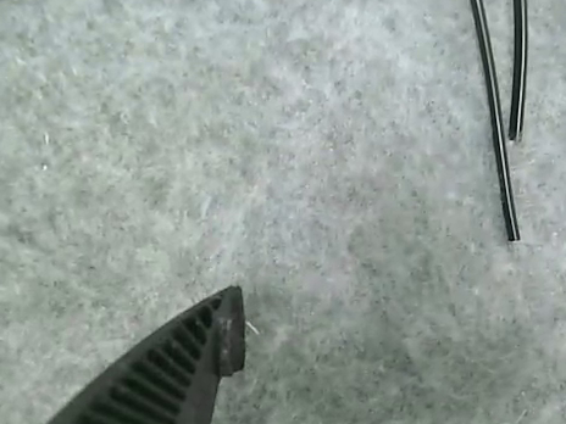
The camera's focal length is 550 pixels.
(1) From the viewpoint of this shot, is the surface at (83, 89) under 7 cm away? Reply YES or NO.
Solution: NO
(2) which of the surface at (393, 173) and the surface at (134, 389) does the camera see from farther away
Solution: the surface at (393, 173)
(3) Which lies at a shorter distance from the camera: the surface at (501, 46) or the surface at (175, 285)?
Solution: the surface at (175, 285)
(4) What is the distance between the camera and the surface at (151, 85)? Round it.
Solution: 15 cm
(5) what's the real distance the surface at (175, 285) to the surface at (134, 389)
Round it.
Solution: 5 cm
